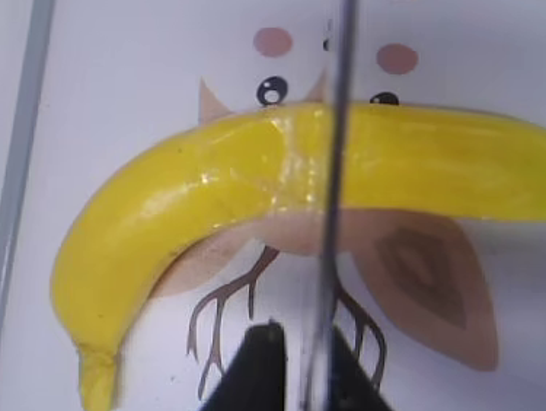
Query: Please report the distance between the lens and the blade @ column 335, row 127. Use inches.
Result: 8.4
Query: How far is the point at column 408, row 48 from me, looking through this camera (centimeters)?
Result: 24.4
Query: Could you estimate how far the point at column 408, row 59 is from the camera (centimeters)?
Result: 24.4
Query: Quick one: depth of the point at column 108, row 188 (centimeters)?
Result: 22.3
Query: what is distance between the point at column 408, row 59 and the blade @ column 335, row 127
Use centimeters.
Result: 4.9
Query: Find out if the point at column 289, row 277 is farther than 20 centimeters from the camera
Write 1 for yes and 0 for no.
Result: 1
